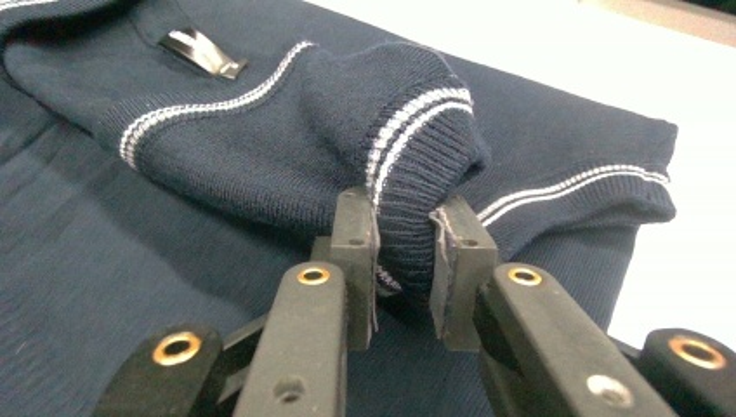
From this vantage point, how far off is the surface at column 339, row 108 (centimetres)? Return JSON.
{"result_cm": 12.0}

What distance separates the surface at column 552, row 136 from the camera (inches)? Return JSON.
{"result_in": 7.1}

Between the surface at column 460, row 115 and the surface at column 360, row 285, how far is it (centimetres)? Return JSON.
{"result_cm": 5.5}

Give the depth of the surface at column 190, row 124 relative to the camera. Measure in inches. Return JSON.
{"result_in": 6.2}

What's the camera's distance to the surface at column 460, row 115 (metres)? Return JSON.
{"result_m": 0.103}

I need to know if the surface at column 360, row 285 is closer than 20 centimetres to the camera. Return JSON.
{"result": true}

